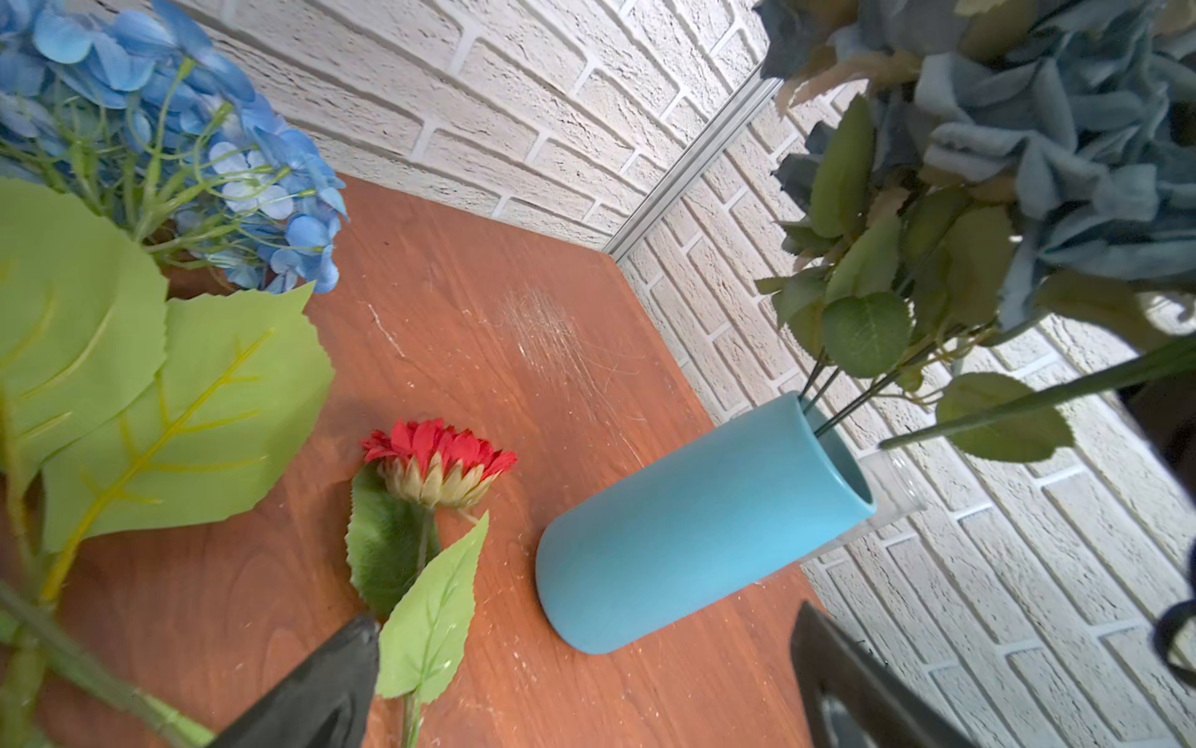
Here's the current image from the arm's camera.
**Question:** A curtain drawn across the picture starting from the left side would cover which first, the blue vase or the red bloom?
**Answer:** The red bloom

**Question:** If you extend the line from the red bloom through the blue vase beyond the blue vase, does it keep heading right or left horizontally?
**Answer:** Right

